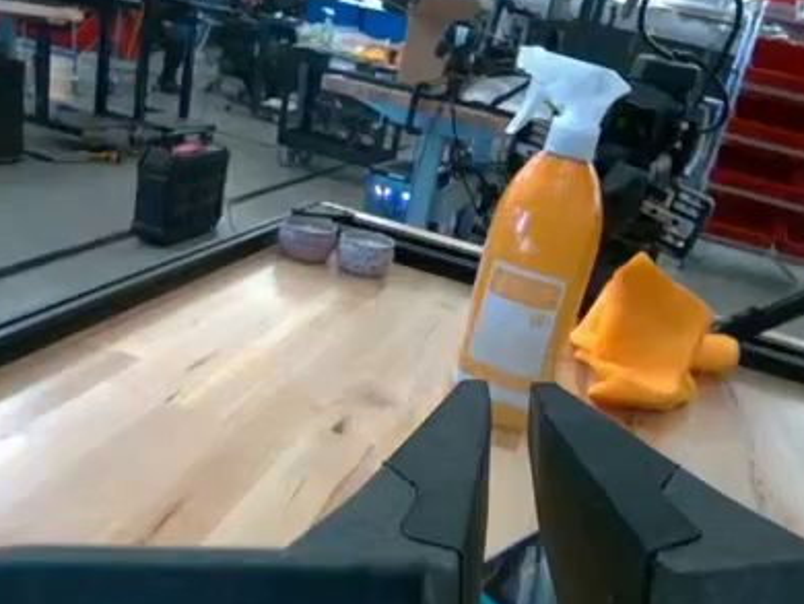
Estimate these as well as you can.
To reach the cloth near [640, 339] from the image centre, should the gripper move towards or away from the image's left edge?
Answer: Away from
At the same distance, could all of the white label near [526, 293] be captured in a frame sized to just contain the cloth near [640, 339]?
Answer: Yes
